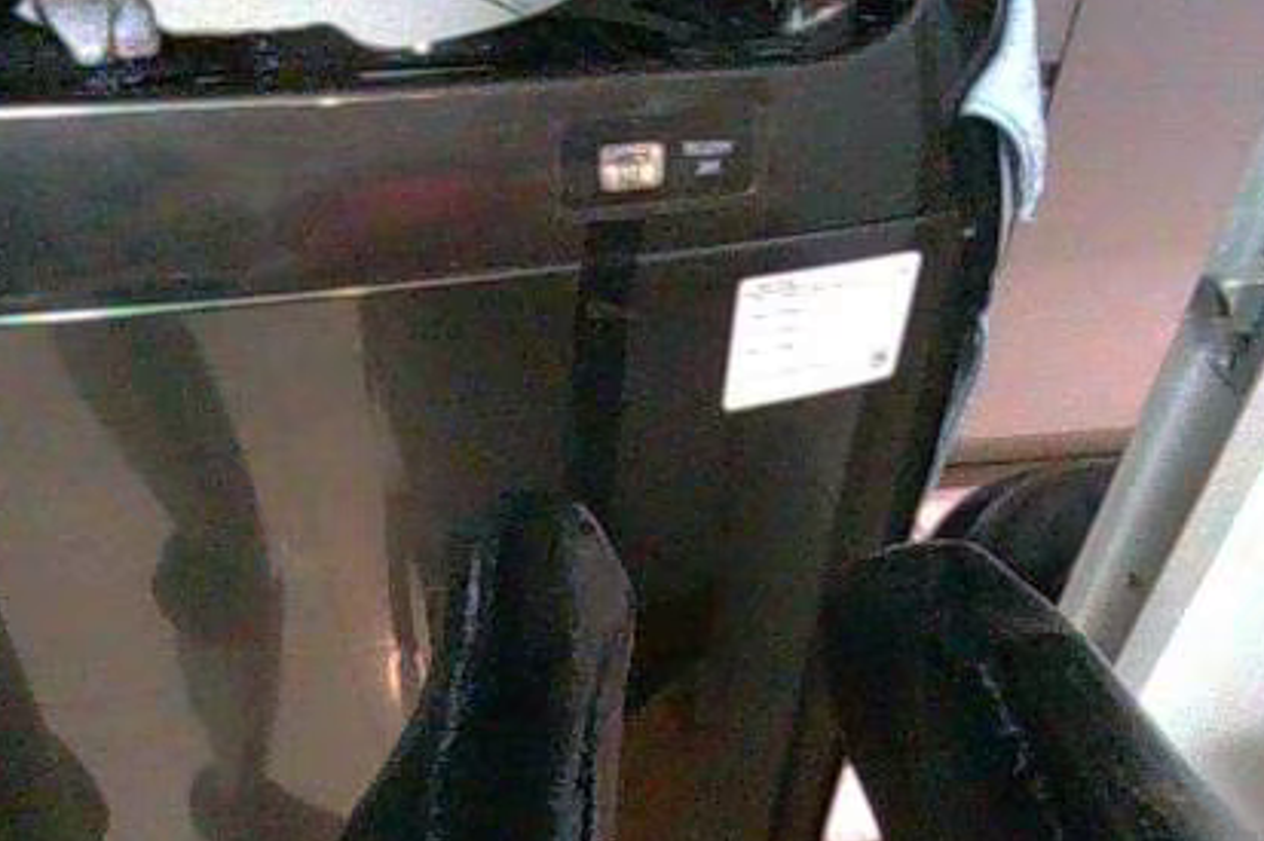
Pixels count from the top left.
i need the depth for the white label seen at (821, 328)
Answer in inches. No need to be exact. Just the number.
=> 15
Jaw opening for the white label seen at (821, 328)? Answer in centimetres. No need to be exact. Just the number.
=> 6
